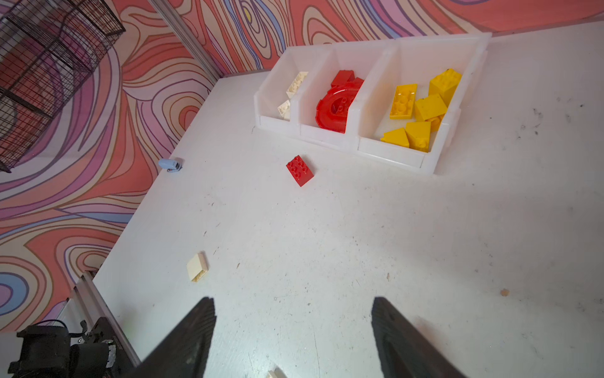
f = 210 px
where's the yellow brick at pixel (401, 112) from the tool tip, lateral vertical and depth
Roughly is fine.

Right 18 cm / up 4 cm / forward 30 cm

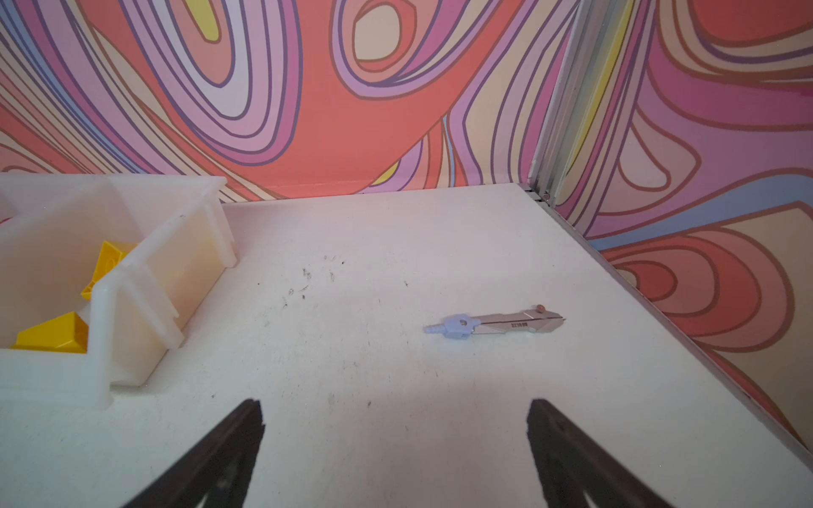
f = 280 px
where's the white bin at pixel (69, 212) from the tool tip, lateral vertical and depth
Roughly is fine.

Left 27 cm / up 1 cm / forward 16 cm

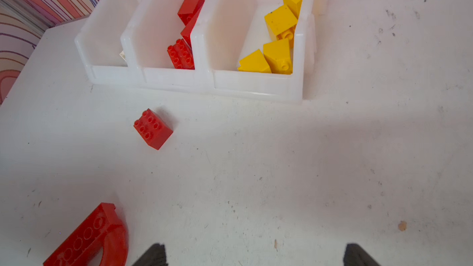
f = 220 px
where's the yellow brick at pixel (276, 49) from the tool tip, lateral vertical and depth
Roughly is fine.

Right 3 cm / up 5 cm / forward 21 cm

